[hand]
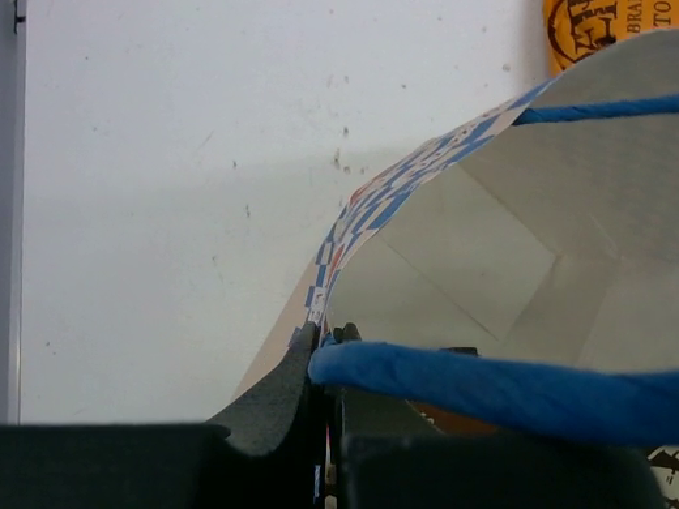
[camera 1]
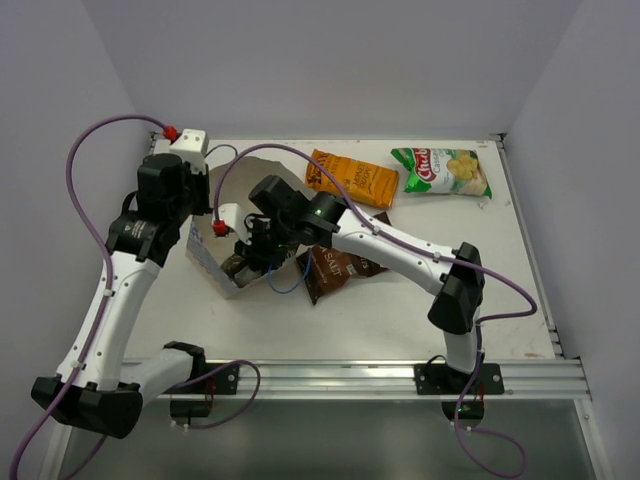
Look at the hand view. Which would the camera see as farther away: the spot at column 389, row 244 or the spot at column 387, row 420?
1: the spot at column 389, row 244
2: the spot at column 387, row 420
1: the spot at column 389, row 244

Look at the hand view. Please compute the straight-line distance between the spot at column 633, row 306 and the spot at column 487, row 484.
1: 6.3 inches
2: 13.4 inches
2: 13.4 inches

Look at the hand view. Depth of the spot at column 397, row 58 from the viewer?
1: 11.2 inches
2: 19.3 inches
2: 19.3 inches

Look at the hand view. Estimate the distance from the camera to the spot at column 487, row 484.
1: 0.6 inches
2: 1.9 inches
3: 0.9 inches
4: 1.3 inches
4: 1.3 inches

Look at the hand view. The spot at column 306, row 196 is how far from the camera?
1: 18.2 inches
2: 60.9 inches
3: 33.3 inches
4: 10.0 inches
1: 18.2 inches

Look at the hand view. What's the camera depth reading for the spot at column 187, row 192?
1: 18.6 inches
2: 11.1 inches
1: 18.6 inches

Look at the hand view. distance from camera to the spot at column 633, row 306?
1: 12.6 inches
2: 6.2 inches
1: 12.6 inches

